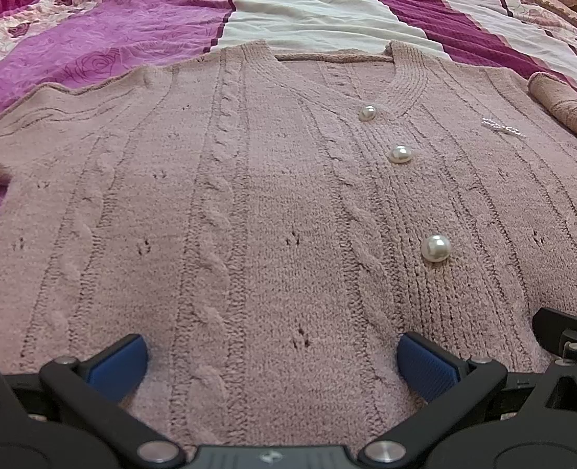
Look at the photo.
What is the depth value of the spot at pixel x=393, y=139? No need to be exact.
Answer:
Estimated at 9 inches.
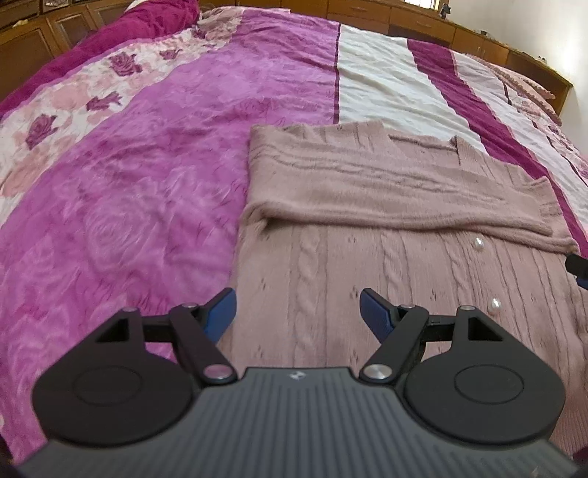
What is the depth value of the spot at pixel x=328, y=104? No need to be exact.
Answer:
Estimated at 18 inches.
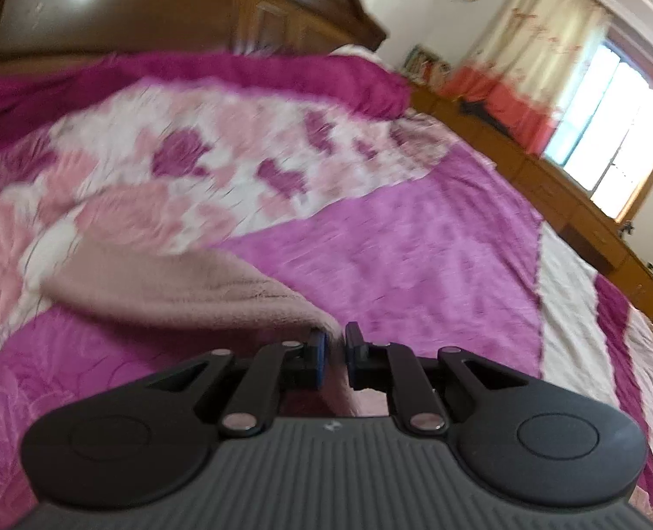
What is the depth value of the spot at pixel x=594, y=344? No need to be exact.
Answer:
Estimated at 21 inches.
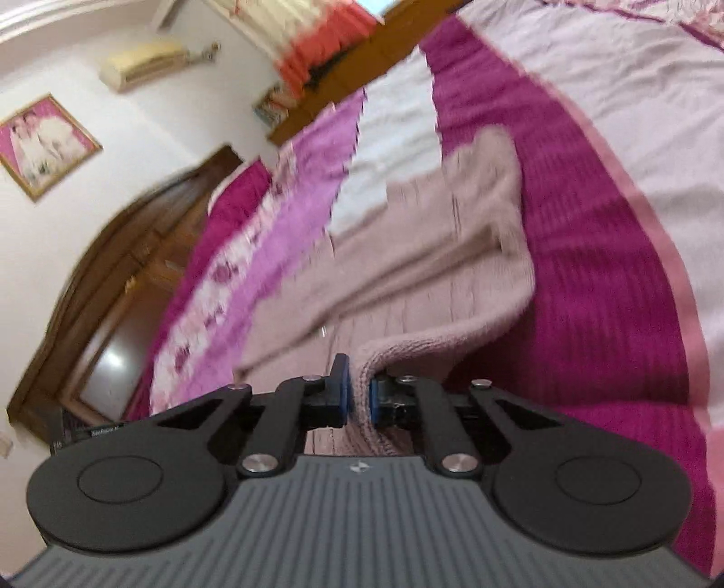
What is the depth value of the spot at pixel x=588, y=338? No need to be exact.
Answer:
Estimated at 6 inches.
